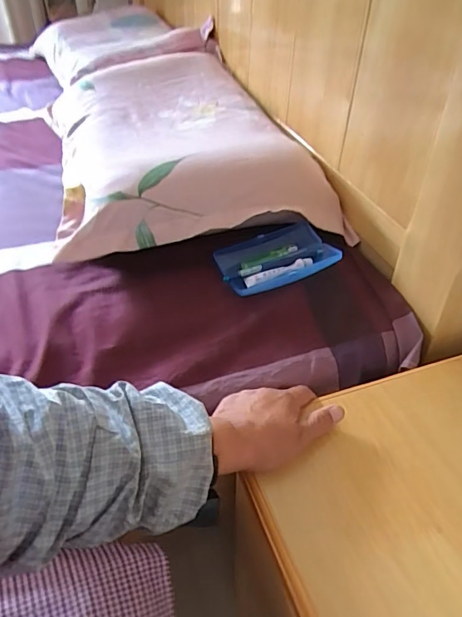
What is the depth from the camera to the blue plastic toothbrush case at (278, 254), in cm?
65.4
